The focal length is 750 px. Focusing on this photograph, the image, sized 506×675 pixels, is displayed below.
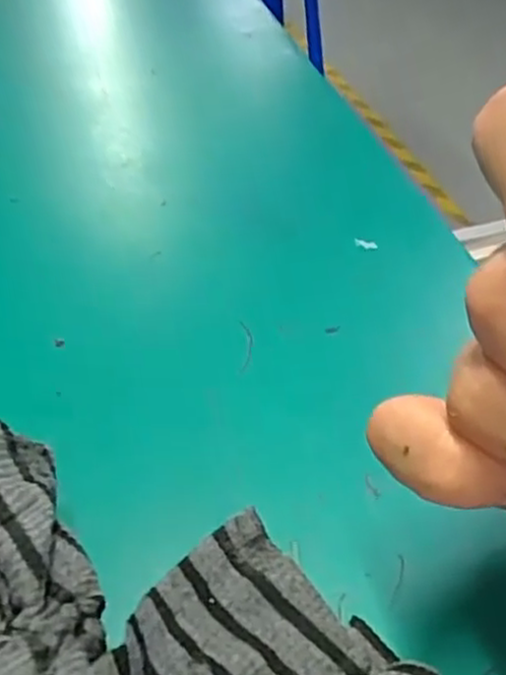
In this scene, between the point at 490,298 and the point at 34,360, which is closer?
the point at 490,298

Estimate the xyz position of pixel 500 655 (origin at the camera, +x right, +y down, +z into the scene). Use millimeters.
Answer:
(56, 71, 164)

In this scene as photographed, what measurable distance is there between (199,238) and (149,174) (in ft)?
0.328

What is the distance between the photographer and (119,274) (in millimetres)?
952

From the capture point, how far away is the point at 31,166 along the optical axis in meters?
0.858

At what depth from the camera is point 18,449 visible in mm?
167

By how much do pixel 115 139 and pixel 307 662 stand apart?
2.625 ft

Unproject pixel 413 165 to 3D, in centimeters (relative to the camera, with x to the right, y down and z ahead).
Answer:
(45.3, -48.1, 216.5)

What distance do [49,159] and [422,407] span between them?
2.603ft

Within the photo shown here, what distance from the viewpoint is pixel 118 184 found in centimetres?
88.9

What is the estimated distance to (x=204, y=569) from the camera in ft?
0.508

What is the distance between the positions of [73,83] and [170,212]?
17.7 centimetres

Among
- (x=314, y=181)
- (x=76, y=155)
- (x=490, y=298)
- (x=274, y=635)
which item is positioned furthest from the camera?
(x=76, y=155)

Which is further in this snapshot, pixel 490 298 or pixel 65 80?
pixel 65 80

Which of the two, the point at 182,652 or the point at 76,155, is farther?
the point at 76,155

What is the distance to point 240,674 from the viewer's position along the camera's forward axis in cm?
14.4

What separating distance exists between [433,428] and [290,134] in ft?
2.153

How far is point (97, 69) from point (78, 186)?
0.134 meters

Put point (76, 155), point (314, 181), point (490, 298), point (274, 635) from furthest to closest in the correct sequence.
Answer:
point (76, 155), point (314, 181), point (274, 635), point (490, 298)

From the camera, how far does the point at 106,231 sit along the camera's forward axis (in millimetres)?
910

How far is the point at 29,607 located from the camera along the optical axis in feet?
0.469

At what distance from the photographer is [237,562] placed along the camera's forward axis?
159mm

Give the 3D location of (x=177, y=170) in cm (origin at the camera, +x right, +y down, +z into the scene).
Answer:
(-8.6, -18.9, 86.8)
